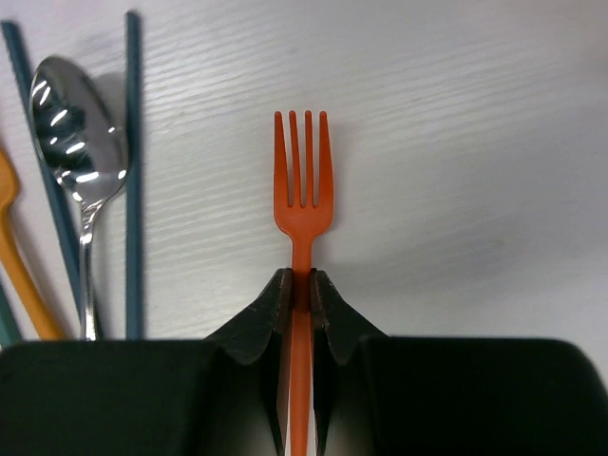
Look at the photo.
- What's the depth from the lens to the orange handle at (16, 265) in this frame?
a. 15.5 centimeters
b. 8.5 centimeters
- a
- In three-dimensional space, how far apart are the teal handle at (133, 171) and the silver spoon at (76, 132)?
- 2.5 centimeters
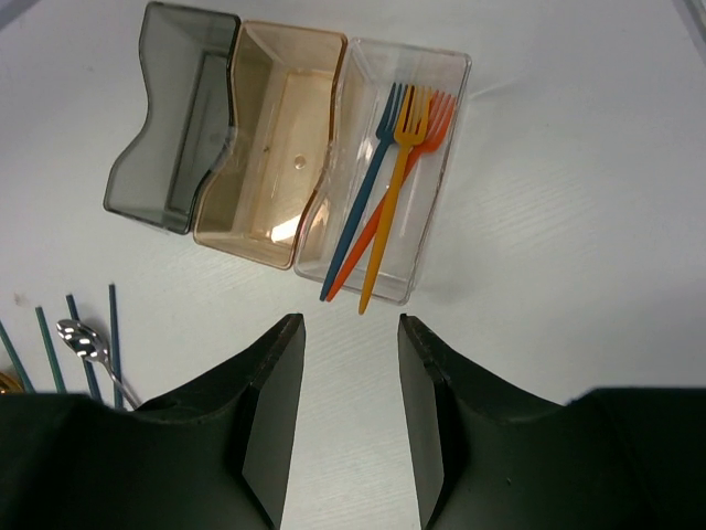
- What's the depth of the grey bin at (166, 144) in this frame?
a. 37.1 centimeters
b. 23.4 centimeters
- a
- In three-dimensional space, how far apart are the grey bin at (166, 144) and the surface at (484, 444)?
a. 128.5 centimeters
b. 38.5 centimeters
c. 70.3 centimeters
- b
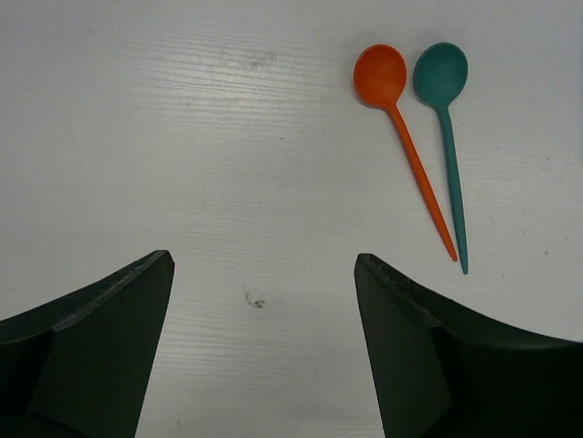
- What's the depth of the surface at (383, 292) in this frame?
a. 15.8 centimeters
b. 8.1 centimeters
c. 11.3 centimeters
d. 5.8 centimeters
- c
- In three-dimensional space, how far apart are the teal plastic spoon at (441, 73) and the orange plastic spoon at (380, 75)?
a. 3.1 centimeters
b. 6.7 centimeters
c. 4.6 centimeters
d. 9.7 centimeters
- c
